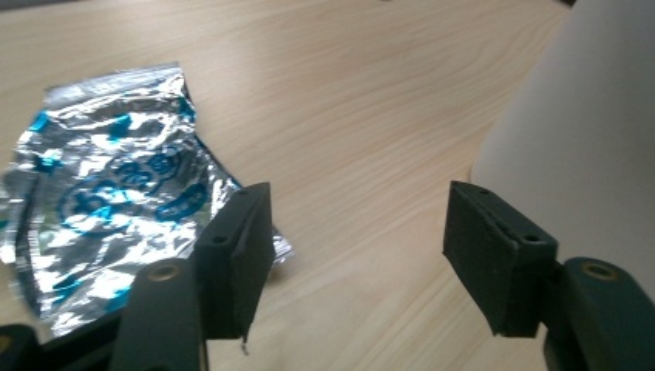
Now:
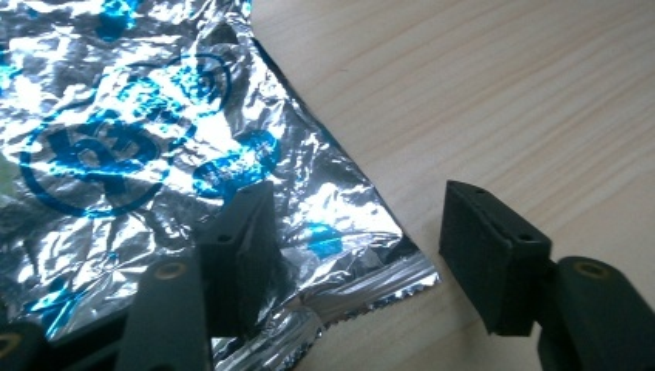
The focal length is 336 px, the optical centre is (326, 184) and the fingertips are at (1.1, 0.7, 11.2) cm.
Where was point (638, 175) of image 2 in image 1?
[419, 213]
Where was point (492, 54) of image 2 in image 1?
[349, 140]
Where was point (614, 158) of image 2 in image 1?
[408, 203]
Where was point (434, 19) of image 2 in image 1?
[317, 117]
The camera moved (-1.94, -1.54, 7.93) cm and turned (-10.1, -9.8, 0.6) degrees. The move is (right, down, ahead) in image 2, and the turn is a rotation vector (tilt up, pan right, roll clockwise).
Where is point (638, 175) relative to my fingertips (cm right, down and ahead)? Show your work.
Match in image 1: (419, 213)
Lens distortion: small
With the camera's turn undone = (419, 213) rotated by (10.1, 9.8, -0.6) degrees = (485, 152)
Parallax in x = 485 - 638 = -153 px
Pixels from centre = 485 - 326 = 159 px
Depth = (focal length * move right - pixels from centre * move ahead) / parallax = (336 * (-1.94) - 159 * 7.93) / (-153) = (-651.84 - 1260.87) / (-153) = -1912.71 / (-153) = 12.5 cm
Right of the camera ~ 11.8 cm
Down from the camera ~ -0.4 cm
From the fingertips = (right, down, depth) - fingertips = (11.8, -0.4, 12.5) - (1.1, 0.7, 11.2) = (10.7, -1.1, 1.3) cm
Is that point where the fingertips would close? no
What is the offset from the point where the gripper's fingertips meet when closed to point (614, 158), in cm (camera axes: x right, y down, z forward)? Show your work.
Match in image 1: (408, 203)
Lens distortion: small
With the camera's turn undone = (408, 203) rotated by (10.1, 9.8, -0.6) degrees = (473, 142)
Parallax in x = 473 - 614 = -141 px
Pixels from centre = 473 - 326 = 147 px
Depth = (focal length * move right - pixels from centre * move ahead) / parallax = (336 * (-1.94) - 147 * 7.93) / (-141) = (-651.84 - 1165.71) / (-141) = -1817.55 / (-141) = 12.9 cm
Right of the camera = (x - centre x) * depth / focal length = (614 - 326) * 12.9 / 336 = 11.1 cm
Down from the camera = (y - centre y) * depth / focal length = (158 - 184) * 12.9 / 336 = -1.0 cm
From the fingertips = (right, down, depth) - fingertips = (11.1, -1.0, 12.9) - (1.1, 0.7, 11.2) = (10.0, -1.7, 1.7) cm
Is that point where the fingertips would close? no
